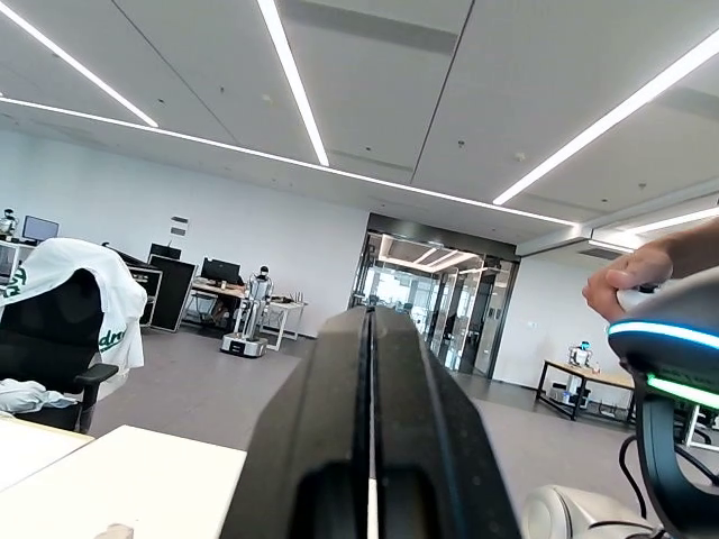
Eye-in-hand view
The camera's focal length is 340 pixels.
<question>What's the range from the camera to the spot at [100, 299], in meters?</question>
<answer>1.53</answer>
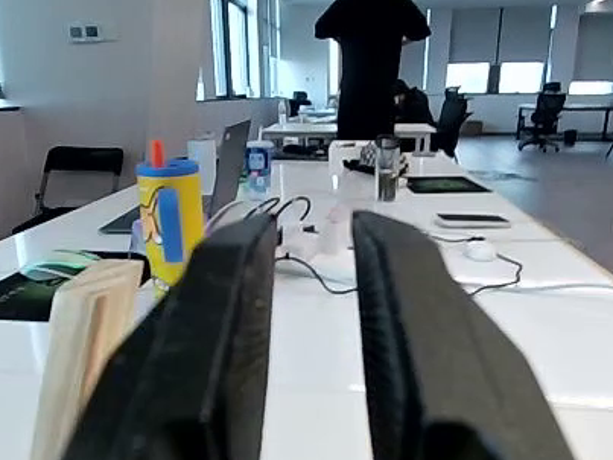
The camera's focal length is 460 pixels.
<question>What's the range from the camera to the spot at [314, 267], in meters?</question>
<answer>0.76</answer>
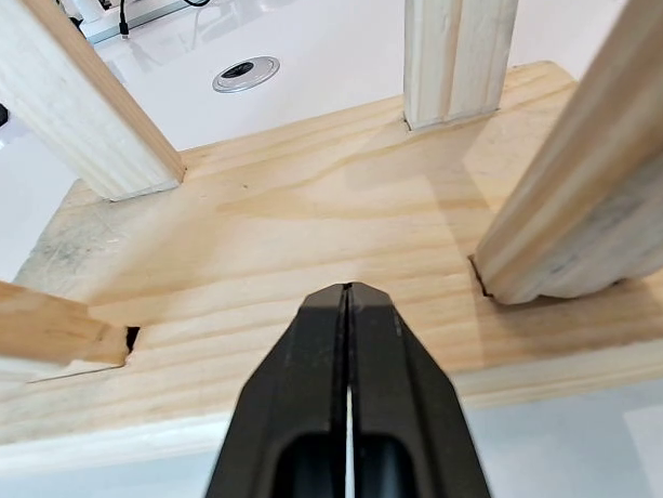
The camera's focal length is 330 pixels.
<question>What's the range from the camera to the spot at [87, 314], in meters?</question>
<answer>0.11</answer>
